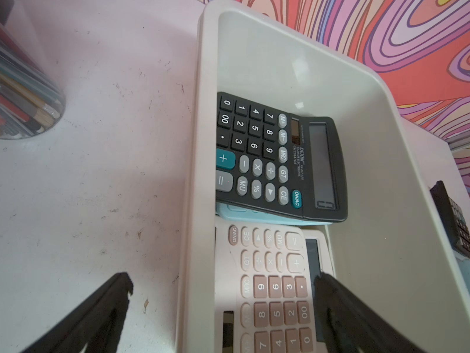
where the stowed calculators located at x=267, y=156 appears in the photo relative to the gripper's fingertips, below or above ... Above
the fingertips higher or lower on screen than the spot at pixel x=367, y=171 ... Lower
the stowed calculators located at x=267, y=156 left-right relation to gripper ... Right
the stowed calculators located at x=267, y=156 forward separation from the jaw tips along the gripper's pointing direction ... 5.0in
